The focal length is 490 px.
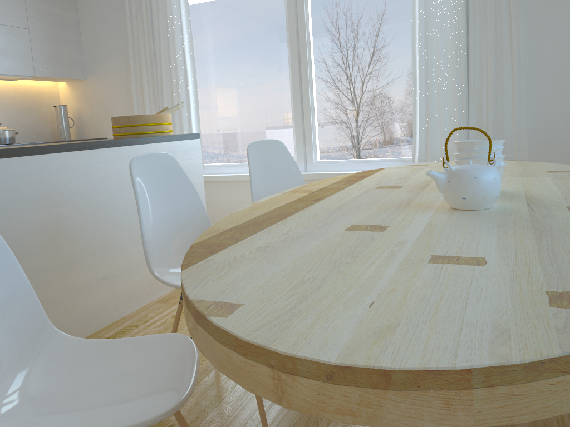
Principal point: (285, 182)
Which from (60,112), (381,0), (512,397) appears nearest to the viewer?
(512,397)

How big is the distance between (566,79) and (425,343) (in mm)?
3387

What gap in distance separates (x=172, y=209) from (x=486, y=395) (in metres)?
1.52

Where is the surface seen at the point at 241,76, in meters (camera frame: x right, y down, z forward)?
(-0.39, -0.95, 4.40)

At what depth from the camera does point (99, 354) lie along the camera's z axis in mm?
1172

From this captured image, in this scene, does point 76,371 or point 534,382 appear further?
point 76,371

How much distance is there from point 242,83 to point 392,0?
144 cm

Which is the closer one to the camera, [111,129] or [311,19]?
[311,19]

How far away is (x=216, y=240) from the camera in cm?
111

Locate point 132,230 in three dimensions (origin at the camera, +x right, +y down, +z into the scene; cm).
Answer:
(-84, 27, 273)

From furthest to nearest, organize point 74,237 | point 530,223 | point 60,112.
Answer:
point 60,112, point 74,237, point 530,223

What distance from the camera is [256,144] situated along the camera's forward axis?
8.16 feet

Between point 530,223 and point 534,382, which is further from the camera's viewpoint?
point 530,223

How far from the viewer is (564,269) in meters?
0.76

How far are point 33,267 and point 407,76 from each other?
114 inches

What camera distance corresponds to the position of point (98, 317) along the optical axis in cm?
249

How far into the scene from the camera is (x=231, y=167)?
178 inches

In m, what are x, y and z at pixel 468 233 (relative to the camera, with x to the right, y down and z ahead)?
(0.38, 0.11, 1.02)

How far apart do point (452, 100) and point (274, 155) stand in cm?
164

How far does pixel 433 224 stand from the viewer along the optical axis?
112 cm

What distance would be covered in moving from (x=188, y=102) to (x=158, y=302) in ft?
7.07

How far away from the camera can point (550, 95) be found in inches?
133

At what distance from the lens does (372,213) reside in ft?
4.23
